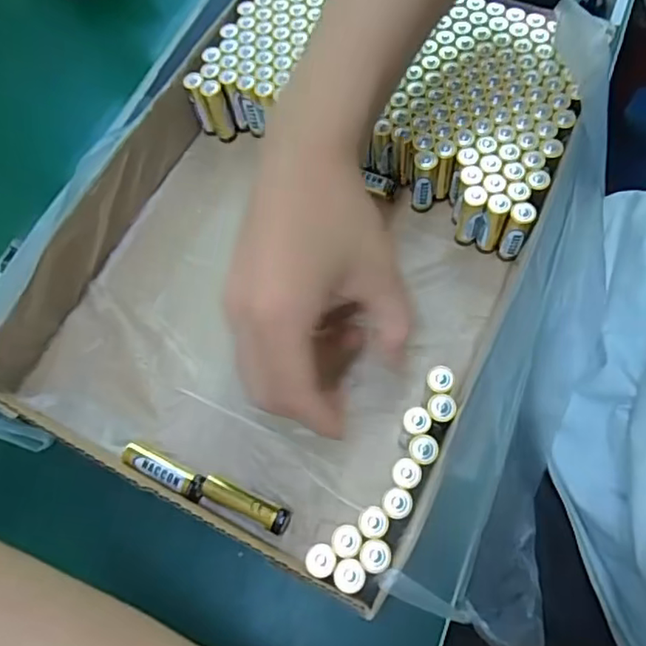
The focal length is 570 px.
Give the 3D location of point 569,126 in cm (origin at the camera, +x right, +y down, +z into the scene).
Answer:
(14.9, -11.9, 34.0)

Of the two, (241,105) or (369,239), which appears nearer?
(369,239)

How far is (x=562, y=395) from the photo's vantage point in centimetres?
40.4

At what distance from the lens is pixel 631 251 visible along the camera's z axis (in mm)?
416

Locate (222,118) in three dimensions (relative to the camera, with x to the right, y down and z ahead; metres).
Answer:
(-0.071, -0.145, 0.399)

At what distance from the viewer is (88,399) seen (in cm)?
35.0

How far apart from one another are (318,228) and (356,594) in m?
0.163

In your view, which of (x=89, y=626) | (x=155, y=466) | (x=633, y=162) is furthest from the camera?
(x=633, y=162)

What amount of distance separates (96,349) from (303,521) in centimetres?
16.7

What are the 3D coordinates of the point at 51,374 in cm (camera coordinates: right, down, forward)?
(-16.8, 3.1, 35.7)

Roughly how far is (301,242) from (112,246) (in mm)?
192

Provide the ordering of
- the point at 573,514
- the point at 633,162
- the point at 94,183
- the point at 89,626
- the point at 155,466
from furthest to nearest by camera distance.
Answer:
1. the point at 633,162
2. the point at 573,514
3. the point at 94,183
4. the point at 155,466
5. the point at 89,626

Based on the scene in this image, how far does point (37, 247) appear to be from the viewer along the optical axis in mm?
333

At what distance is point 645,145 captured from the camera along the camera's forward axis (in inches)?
43.80

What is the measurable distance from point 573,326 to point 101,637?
1.106ft

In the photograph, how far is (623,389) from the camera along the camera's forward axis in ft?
1.224

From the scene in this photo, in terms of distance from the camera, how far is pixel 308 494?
0.320 meters

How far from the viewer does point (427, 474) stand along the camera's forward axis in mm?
273

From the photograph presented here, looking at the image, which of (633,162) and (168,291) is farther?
(633,162)

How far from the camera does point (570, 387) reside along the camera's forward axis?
0.403 meters

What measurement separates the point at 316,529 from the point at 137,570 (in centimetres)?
10.4

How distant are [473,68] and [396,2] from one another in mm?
95
